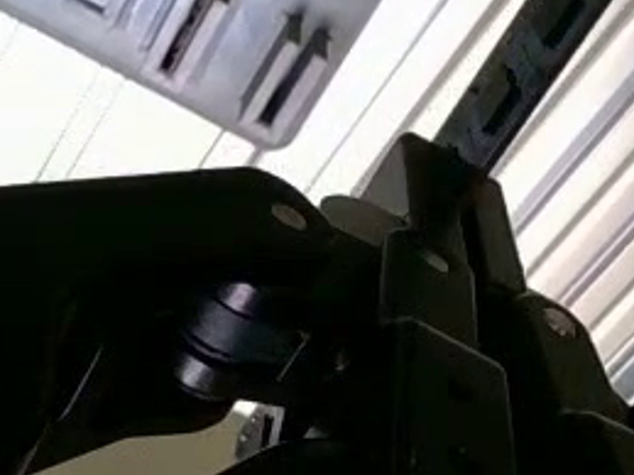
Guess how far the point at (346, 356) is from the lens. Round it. Approximately 10 cm.
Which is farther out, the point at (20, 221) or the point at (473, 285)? The point at (473, 285) is farther.
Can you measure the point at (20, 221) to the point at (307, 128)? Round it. Best guess: 27 cm.
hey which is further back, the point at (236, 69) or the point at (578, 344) It's the point at (236, 69).
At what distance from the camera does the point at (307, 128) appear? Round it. Its depth is about 35 cm.
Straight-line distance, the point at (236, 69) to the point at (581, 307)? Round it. About 17 cm apart.
